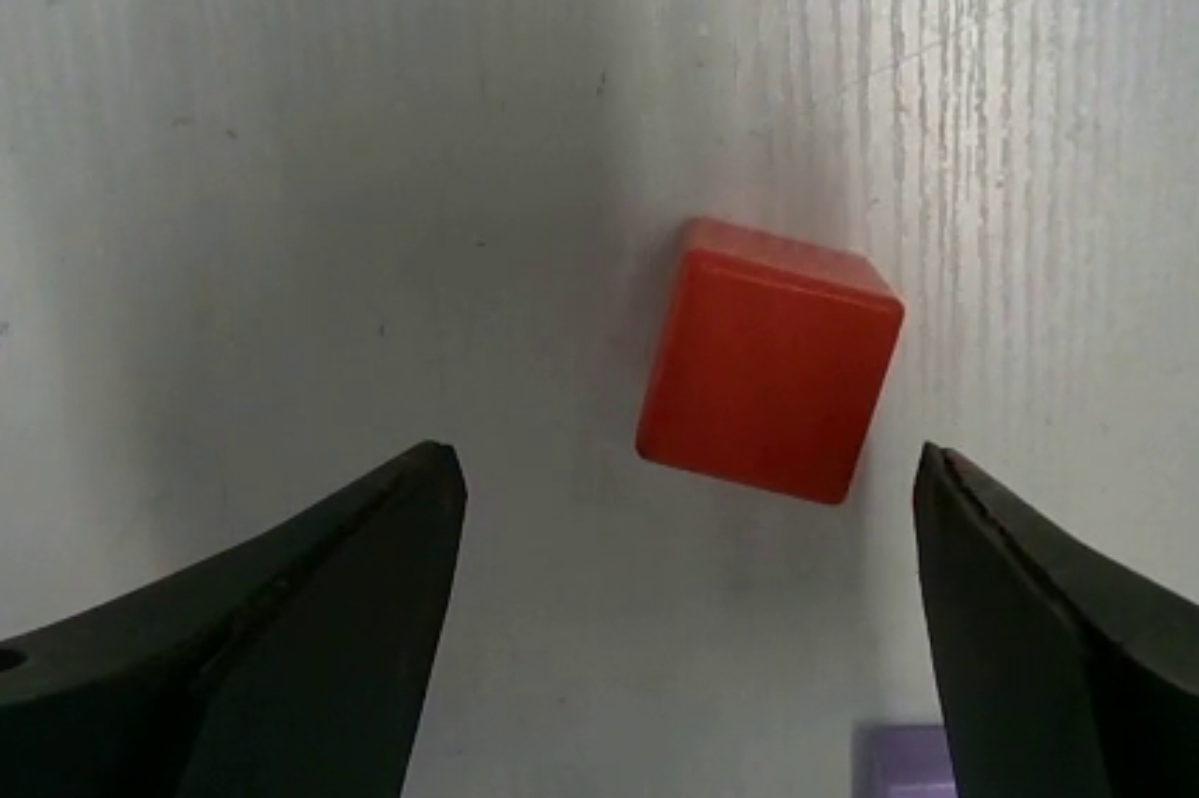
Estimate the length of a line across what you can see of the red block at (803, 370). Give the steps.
Actual span ≈ 2.9 cm
Edge pixels: (664, 335), (878, 389)
Span in pixels = √((878 - 664)² + (389 - 335)²) = 221 px
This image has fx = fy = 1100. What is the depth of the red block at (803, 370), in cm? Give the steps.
Depth = focal length × actual span / span in pixels = 1100 × 2.9 / 221 = 14.4 cm
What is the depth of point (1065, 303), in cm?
17.2
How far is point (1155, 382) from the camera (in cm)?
17.5
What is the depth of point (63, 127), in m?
0.161
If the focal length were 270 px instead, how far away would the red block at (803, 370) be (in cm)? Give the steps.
Depth = focal length × actual span / span in pixels = 270 × 2.9 / 221 = 3.5 cm
